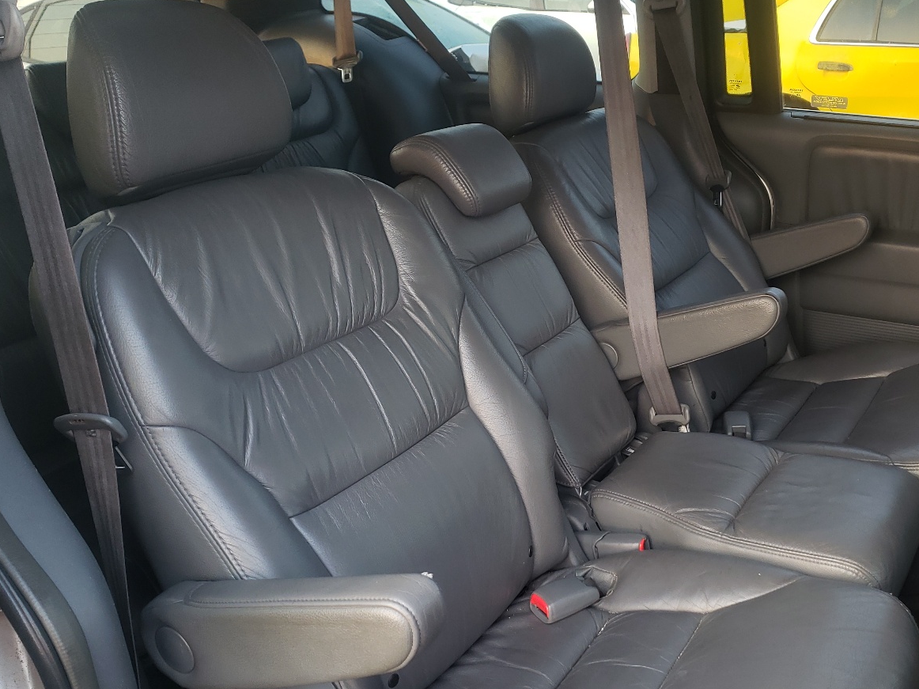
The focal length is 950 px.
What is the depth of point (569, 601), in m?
1.180
